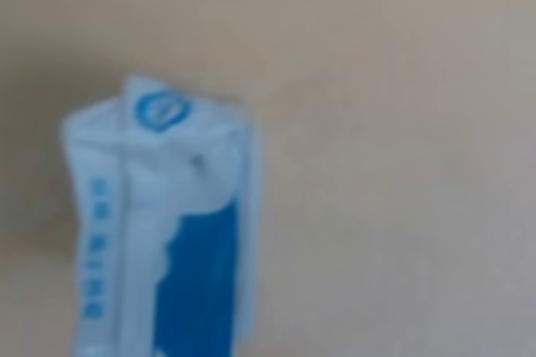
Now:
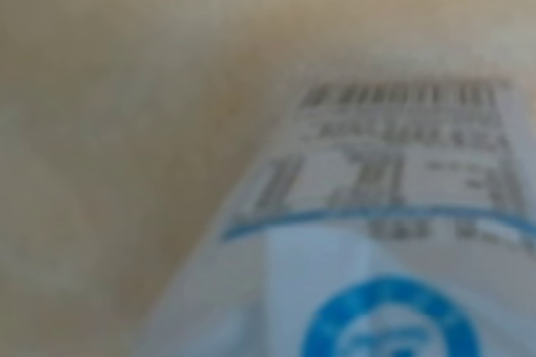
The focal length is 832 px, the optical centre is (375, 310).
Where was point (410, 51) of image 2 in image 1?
[183, 79]
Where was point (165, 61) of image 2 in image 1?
[49, 77]
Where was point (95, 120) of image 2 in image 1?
[4, 107]
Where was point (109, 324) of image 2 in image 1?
out of view
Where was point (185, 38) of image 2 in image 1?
[61, 65]
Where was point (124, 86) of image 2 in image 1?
[23, 89]
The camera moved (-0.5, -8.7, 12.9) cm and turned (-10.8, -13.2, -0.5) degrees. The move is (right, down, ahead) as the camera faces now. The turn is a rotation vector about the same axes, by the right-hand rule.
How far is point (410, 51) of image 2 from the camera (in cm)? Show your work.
In image 1: (183, 79)
Lens distortion: small
Corrected for the turn = (183, 79) rotated by (10.8, 13.2, 0.5) degrees = (375, -94)
Shift in y = -94 − 51 = -145 px
Pixels from centre = -94 − 310 = -404 px
Depth = (focal length × move down − pixels from centre × move ahead) ÷ shift = (832 × (-8.7) − (-404) × 12.9) ÷ (-145) = (-7238.4 − (-5211.6)) ÷ (-145) = -2026.8 ÷ (-145) = 14.0 cm
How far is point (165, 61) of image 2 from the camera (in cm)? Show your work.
In image 1: (49, 77)
Lens distortion: small
Corrected for the turn = (49, 77) rotated by (10.8, 13.2, 0.5) degrees = (243, -85)
Shift in y = -85 − 61 = -146 px
Pixels from centre = -85 − 310 = -395 px
Depth = (focal length × move down − pixels from centre × move ahead) ÷ shift = (832 × (-8.7) − (-395) × 12.9) ÷ (-146) = (-7238.4 − (-5095.5)) ÷ (-146) = -2142.9 ÷ (-146) = 14.7 cm
